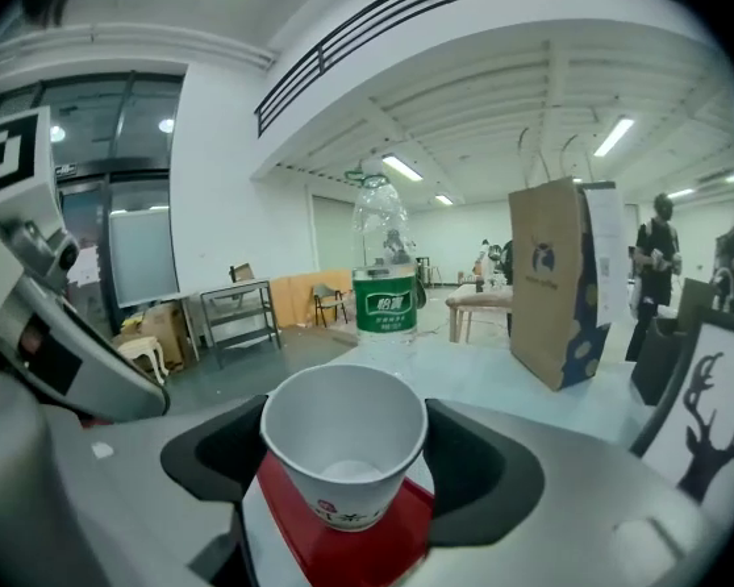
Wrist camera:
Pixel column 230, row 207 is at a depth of 2.39 meters.
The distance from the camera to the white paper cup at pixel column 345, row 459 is 0.10 meters.
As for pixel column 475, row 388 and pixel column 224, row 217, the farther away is pixel column 224, row 217.
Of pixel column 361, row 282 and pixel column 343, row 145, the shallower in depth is pixel column 361, row 282.
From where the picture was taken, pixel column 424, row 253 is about 5.35 meters away.
